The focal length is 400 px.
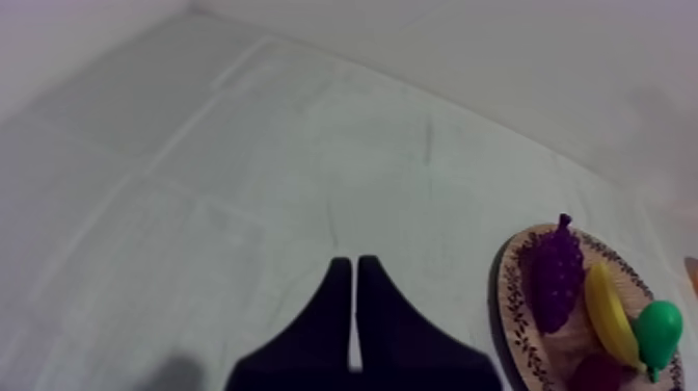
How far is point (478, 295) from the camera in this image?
1.225 feet

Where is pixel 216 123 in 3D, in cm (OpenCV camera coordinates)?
(-15.8, -9.0, 45.7)

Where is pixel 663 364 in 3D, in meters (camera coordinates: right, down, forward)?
(0.328, 0.173, 0.297)

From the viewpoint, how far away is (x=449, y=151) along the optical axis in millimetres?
547

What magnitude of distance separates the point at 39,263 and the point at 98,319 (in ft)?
0.27

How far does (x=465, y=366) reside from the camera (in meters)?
0.06

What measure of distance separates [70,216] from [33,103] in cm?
21.5

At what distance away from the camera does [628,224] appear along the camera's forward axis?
0.57m

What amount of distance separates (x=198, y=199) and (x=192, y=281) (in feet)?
0.31

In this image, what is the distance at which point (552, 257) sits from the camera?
36.8 centimetres

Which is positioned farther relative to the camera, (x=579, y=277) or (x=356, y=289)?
(x=579, y=277)

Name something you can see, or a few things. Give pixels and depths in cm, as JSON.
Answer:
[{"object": "board", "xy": [517, 313], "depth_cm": 34.7}]

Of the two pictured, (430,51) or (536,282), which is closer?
(536,282)

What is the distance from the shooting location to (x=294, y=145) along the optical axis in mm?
466

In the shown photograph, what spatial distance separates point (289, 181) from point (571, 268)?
308 millimetres

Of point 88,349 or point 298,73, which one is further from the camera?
point 298,73

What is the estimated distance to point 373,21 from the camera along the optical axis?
0.61 meters

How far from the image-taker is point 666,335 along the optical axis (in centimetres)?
29.7
